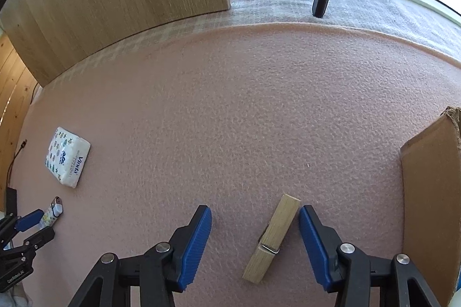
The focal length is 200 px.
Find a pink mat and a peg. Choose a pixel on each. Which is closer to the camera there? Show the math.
Pink mat: at (254, 113), depth: about 14.8 cm
Peg: at (272, 238), depth: about 11.2 cm
Comparison: 11.2 < 14.8
Closer to the camera: peg
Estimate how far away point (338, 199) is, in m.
0.122
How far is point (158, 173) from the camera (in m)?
0.143
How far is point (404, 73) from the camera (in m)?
0.145
